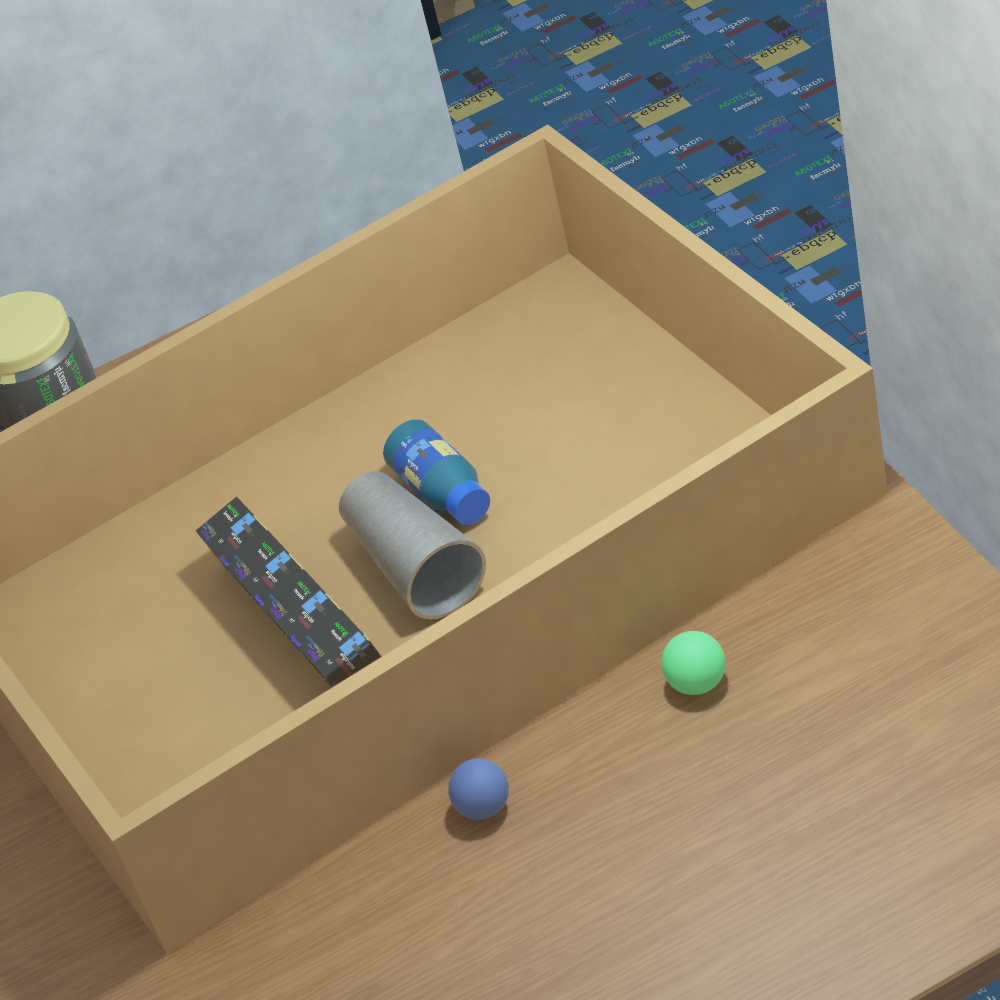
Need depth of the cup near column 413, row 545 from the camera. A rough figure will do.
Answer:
~1.8 meters
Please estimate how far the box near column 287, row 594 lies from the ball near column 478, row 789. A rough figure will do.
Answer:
~0.2 meters
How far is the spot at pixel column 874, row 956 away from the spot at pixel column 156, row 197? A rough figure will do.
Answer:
~1.2 meters
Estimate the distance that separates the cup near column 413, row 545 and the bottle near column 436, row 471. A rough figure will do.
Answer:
~0.1 meters
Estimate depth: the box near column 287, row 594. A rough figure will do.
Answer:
~1.8 meters
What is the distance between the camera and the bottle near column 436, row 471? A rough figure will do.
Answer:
~1.9 meters
